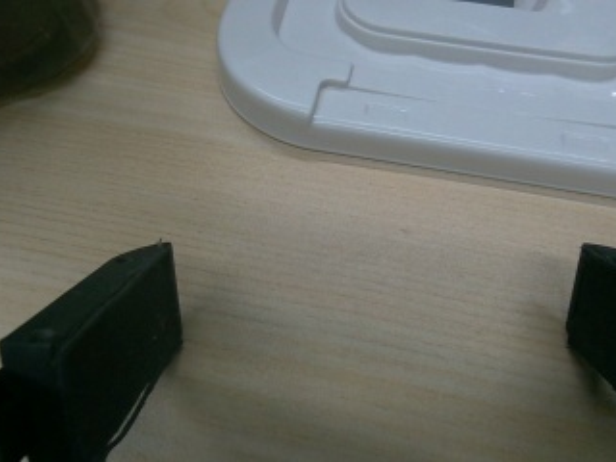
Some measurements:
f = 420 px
- Find which of the white lid at [507, 106] and the spot at [270, 436] lies farther from the camera.
- The white lid at [507, 106].
- Relative to the camera, is the spot at [316, 128] farther off than the spot at [603, 382]? True or false?
- True.
- The spot at [210, 120] is how far from the white lid at [507, 106], in centimeters?
- ~8.7 cm.
- What's the depth of the spot at [210, 120] in this frame, in centimeters?
- ~13.0 cm.
- Estimate the real-world distance between the spot at [603, 382] and the spot at [547, 255]. Give it in centimeters.
- ~3.1 cm.
- i need the depth for the spot at [424, 414]
Give it in centimeters.
- ~8.7 cm.
- What is the distance between the camera and the spot at [547, 255], in centimeters?
- ~10.2 cm.
- How far does the spot at [316, 128] sit from the spot at [270, 436], in centimeters?
- ~7.7 cm.
